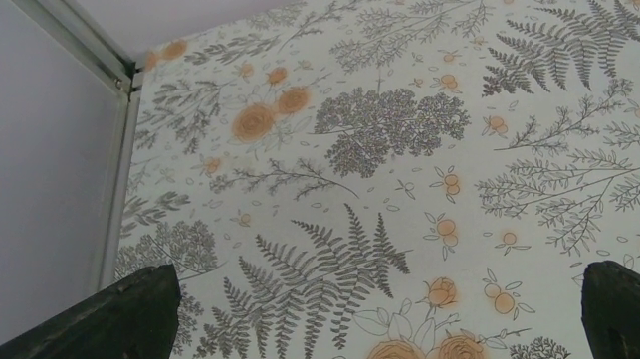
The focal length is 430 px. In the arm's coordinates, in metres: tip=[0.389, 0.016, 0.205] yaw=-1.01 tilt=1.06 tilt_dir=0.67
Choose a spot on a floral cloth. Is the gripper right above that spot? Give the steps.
Floral cloth: at (496, 118)
Where the gripper would land: below the picture
Error right in the picture: about 0.059 m
Error up in the picture: about 0.179 m
Picture right, in the arm's axes = (cos(yaw), sin(yaw)) = (cos(-1.01), sin(-1.01)) = (0.532, -0.847)
Picture up, in the arm's axes = (-sin(yaw), cos(yaw)) = (0.847, 0.532)
Move = error right * picture right + error up * picture up = 0.059 * (0.532, -0.847) + 0.179 * (0.847, 0.532) = (0.183, 0.045) m
New position = tip + move = (0.389, 0.016) + (0.183, 0.045) = (0.572, 0.061) m
Length of the move = sqrt(0.183^2 + 0.045^2) = 0.188 m
Lined up (within 0.02 m)? 0.188 >= 0.02, so no
